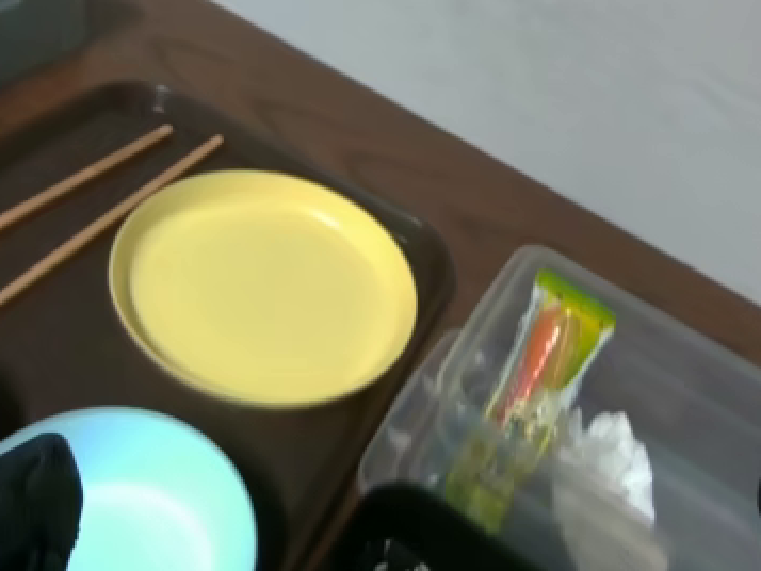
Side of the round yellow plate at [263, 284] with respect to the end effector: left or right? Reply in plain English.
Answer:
Looks like left.
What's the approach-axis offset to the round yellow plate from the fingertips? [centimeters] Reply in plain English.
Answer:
Roughly 31.0 cm ahead of the tips.
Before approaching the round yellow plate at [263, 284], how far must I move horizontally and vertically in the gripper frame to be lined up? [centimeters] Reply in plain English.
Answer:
You'd move 9.1 cm to the left and 13.4 cm down.
